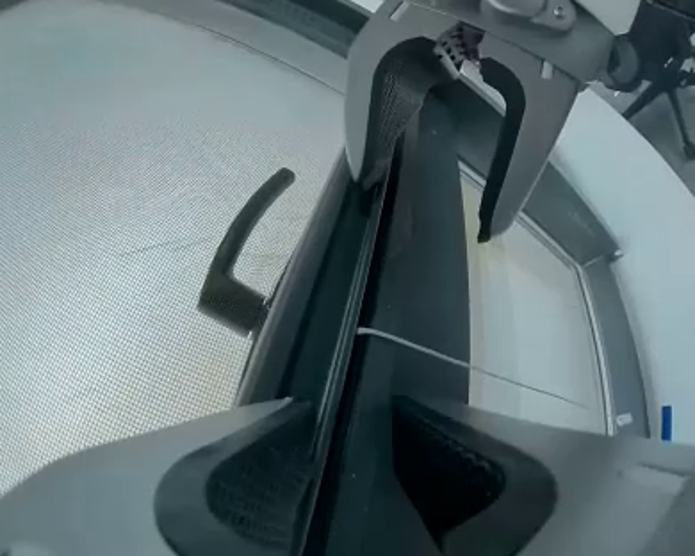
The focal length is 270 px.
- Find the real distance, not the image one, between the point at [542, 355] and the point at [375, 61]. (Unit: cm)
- The segment joining the point at [542, 355] and the point at [375, 61] has a length of 48.6 cm.
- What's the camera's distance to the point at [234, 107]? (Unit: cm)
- Seen from the camera, the point at [234, 107] lies at a depth of 24.8 cm.
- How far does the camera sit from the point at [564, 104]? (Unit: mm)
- Looking through the camera, the point at [564, 104] is about 93 mm away.
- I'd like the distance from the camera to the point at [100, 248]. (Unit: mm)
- The distance between the lens and the point at [100, 248] is 141 mm.
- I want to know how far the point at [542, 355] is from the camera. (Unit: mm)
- From the lens, the point at [542, 355] is about 390 mm away.
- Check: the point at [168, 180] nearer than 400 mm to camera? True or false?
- True
